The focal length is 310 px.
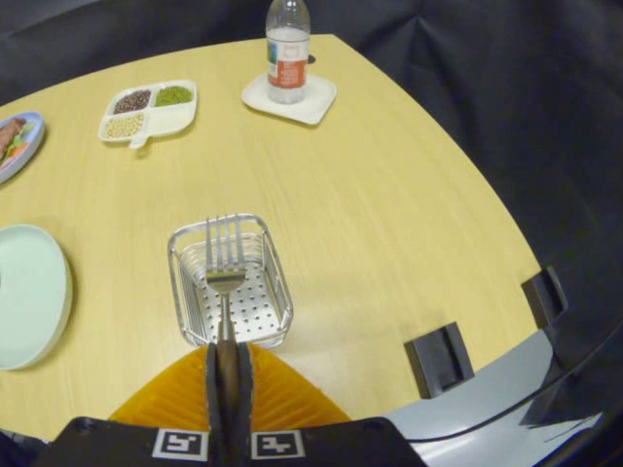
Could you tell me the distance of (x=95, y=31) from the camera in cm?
48.2

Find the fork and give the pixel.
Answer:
[225,269]

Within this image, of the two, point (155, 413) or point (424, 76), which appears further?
point (424, 76)

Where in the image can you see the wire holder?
(271, 320)

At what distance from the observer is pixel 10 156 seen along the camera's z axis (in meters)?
0.335

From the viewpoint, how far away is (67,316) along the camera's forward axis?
0.239 metres

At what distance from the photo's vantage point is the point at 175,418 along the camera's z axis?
0.246ft

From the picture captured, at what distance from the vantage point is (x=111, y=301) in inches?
10.70

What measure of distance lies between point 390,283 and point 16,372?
17.02 inches

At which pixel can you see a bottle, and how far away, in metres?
(288,41), 0.339 metres

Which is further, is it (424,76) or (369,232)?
(424,76)

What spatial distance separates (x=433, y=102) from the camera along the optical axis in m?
0.828

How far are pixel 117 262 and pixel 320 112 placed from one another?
0.367 meters

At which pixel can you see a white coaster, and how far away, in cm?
(289, 103), 44.3 cm

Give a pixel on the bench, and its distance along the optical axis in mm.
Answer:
(387, 205), 369 mm

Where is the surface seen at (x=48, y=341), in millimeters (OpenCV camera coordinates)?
(-245, 131, 207)

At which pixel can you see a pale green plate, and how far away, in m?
[27, 297], 0.242 m

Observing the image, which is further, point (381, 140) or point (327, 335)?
point (381, 140)

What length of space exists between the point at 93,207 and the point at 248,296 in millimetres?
241

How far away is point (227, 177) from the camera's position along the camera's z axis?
0.373 m

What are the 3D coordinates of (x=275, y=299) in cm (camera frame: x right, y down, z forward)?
(-3.2, 7.3, 29.6)

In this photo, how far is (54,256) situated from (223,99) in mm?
381

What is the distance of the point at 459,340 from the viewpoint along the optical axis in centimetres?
26.0
